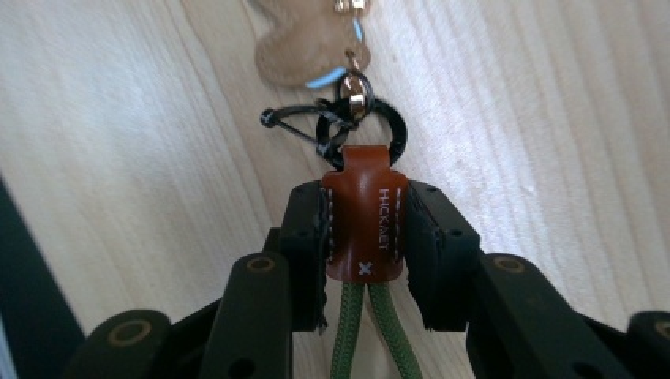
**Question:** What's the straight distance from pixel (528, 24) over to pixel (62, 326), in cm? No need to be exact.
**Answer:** 20cm.

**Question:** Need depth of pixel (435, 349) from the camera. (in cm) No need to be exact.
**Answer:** 13cm.

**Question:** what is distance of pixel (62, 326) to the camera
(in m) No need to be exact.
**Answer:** 0.13m.

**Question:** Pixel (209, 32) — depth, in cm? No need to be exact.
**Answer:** 11cm.

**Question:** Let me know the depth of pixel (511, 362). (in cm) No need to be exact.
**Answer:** 5cm.

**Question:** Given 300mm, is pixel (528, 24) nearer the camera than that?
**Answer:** Yes.

